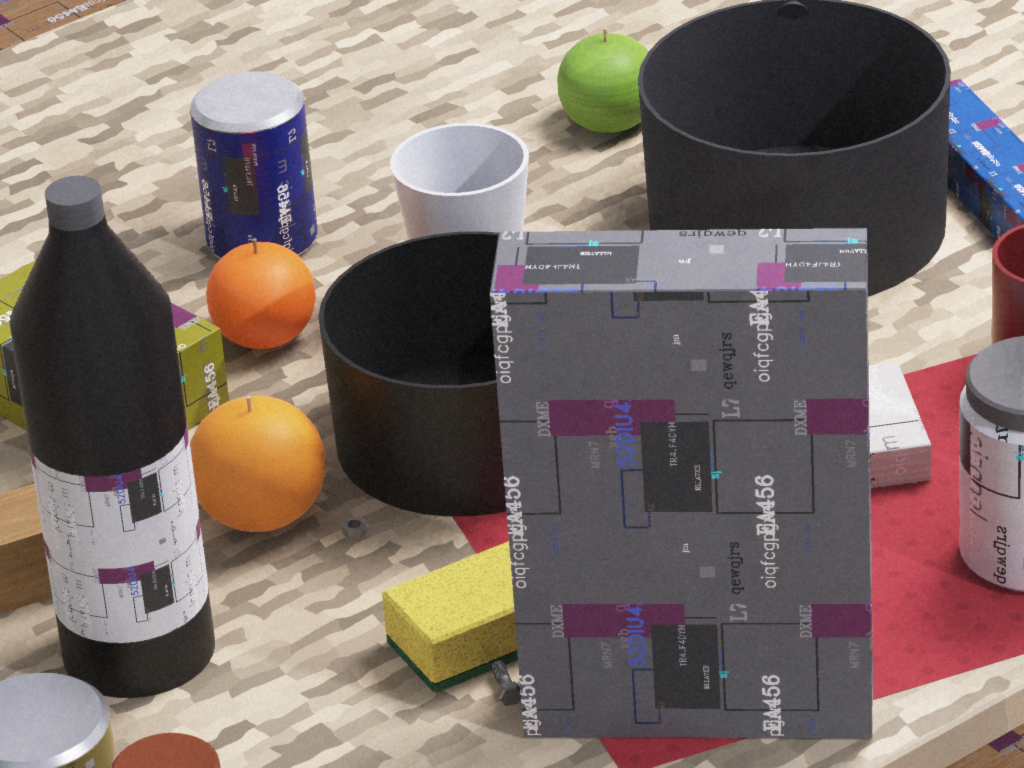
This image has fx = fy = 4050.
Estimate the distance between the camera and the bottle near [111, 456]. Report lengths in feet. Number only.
7.2

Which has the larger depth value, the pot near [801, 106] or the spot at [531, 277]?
pot near [801, 106]

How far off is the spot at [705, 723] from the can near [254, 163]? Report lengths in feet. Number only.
1.9

